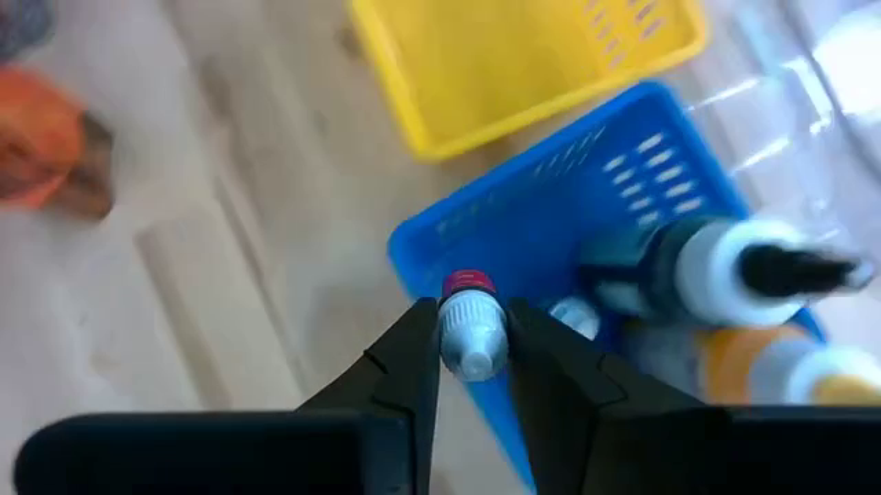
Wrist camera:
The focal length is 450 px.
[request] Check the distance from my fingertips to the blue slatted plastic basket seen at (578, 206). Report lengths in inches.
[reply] 4.6
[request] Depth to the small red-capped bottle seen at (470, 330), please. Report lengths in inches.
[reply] 3.6
